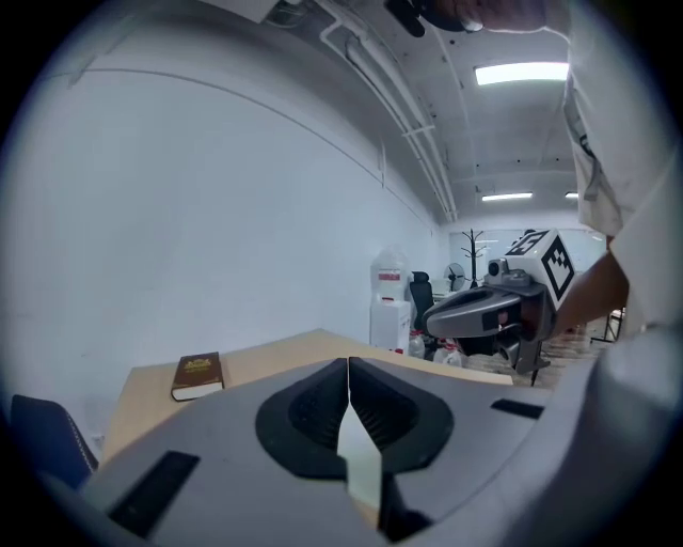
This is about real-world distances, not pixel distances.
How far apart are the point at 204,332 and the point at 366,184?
5.495 ft

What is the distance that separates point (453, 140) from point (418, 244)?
7.627 ft

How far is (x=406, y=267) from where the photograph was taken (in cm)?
142.5

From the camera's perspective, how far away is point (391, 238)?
1.824m

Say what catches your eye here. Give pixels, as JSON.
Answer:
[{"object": "brown book", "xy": [200, 374]}]

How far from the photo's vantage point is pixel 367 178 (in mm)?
1476

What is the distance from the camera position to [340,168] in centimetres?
118.5

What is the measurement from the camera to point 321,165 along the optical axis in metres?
1.032

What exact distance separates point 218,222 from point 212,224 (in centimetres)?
2.6

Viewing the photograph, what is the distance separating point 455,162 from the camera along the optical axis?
287.7 centimetres

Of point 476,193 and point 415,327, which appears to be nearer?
point 415,327

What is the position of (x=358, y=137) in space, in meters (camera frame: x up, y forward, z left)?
(1.443, 1.382, -0.147)

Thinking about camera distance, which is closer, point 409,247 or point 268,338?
point 268,338

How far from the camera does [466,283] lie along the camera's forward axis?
153.11 inches

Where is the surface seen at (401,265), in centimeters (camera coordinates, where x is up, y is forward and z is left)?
(8.2, 137.8, -51.3)

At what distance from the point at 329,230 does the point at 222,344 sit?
92.0 centimetres

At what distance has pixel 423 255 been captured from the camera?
285.9cm

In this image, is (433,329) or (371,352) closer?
(433,329)
